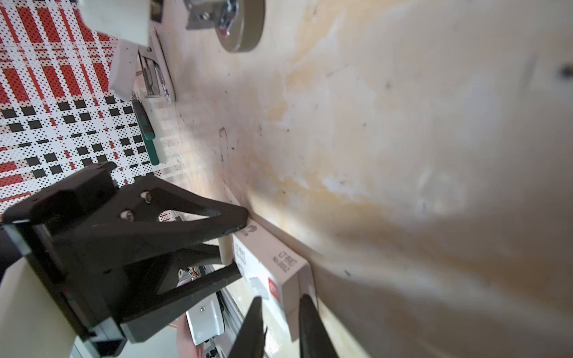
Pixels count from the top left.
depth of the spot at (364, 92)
5.5 centimetres
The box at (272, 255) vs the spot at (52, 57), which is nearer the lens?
the box at (272, 255)
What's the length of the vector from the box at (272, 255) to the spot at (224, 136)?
7.6 centimetres
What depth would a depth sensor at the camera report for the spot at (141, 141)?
68.6 centimetres
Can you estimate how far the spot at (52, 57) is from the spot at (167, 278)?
72.7 centimetres
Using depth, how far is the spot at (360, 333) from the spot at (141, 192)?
13.7 centimetres
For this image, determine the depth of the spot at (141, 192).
13.8 centimetres
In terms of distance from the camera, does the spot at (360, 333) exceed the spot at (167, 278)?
no
